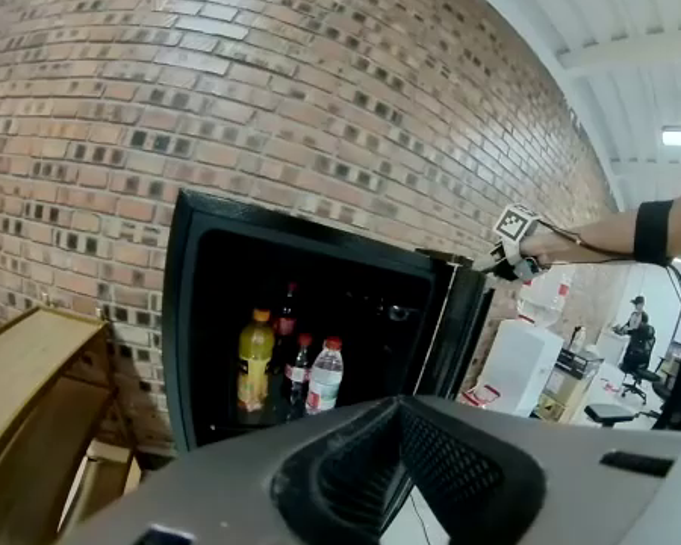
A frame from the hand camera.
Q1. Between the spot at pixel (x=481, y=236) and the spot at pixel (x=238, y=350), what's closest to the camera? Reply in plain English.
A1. The spot at pixel (x=238, y=350) is nearer.

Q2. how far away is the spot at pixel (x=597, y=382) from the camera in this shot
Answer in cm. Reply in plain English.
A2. That's 100.4 cm.

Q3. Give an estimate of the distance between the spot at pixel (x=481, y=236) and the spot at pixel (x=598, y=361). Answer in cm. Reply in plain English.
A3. My estimate is 159.3 cm.

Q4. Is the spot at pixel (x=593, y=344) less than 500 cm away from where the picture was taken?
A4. yes

